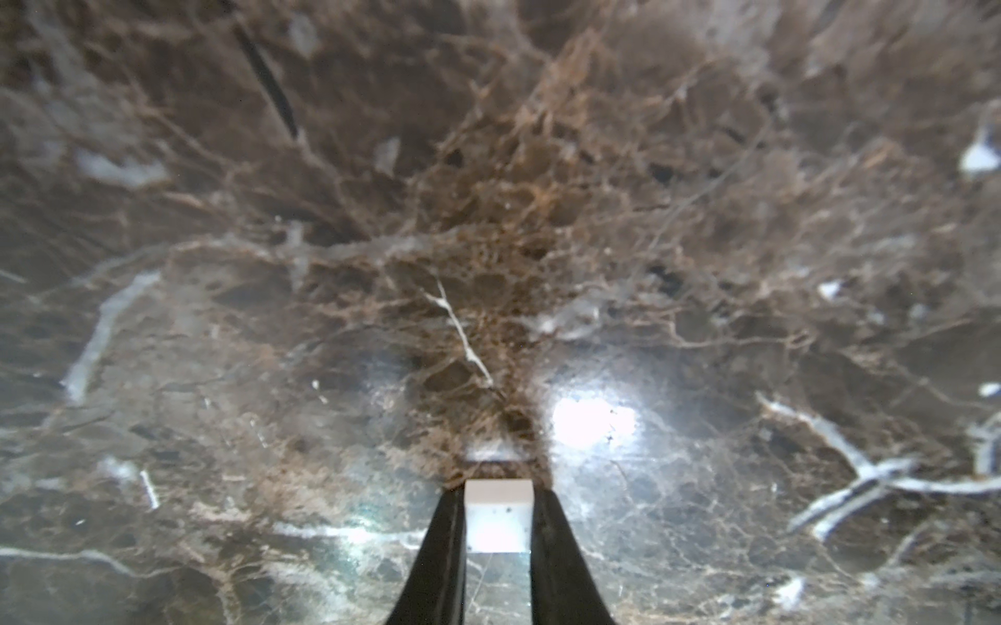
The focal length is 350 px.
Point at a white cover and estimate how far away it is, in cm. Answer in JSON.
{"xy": [496, 522], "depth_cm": 8.9}
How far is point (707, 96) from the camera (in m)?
0.06
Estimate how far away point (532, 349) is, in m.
0.08
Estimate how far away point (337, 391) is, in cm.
8.2
